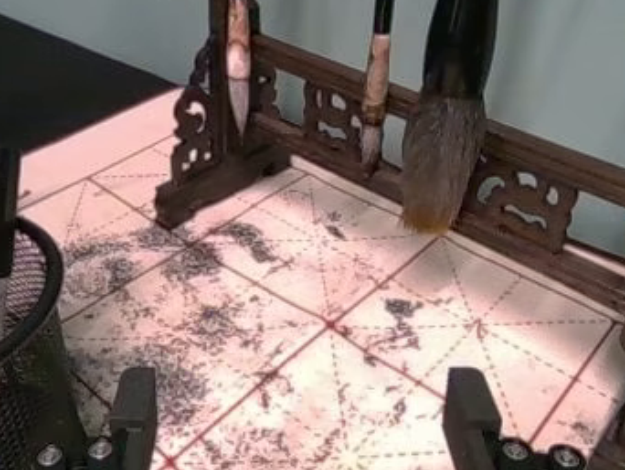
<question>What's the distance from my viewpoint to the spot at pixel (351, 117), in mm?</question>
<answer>It's about 341 mm away.</answer>
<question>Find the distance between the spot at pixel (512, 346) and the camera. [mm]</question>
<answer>339 mm, roughly.</answer>
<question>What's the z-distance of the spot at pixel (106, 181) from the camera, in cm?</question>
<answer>Roughly 44 cm from the viewpoint.</answer>
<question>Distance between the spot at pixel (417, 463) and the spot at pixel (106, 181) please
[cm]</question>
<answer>Estimated: 26 cm.</answer>
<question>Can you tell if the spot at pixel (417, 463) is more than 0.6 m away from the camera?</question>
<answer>No.</answer>
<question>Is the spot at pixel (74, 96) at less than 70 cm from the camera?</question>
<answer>Yes.</answer>
